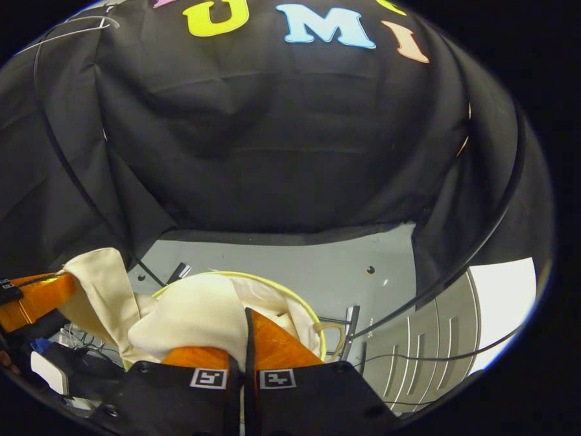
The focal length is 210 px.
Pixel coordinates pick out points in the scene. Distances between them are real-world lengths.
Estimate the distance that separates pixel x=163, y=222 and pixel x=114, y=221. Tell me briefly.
The distance of pixel x=163, y=222 from pixel x=114, y=221 is about 26.4 centimeters.
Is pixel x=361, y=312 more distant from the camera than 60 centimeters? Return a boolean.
true
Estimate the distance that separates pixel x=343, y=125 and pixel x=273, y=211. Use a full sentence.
The vector from pixel x=343, y=125 to pixel x=273, y=211 has a length of 51.1 centimeters.
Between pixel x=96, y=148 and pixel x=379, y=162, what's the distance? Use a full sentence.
Measured in 3D, the distance from pixel x=96, y=148 to pixel x=379, y=162 is 117.8 centimeters.
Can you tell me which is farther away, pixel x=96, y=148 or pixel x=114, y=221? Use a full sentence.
Comparing how far pixel x=96, y=148 and pixel x=114, y=221 are from the camera, the farther is pixel x=114, y=221.
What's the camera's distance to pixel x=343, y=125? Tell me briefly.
From the lens, pixel x=343, y=125 is about 67.7 centimeters away.
